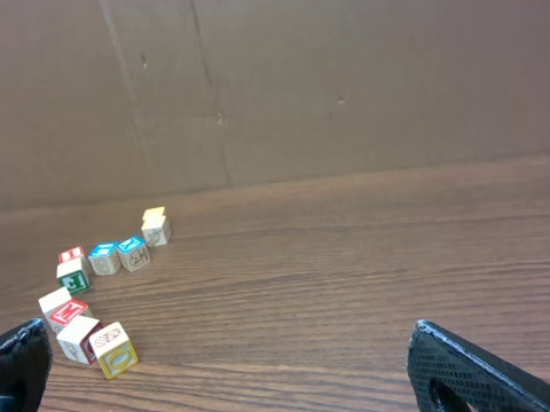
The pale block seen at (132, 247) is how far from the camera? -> About 18.5 in.
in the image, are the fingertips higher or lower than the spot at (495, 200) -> In the image, the fingertips appear lower than the spot at (495, 200).
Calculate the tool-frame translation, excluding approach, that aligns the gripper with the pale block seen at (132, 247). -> It's 4.8 in to the left and 6.8 in down.
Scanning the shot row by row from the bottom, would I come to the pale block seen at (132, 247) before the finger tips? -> No.
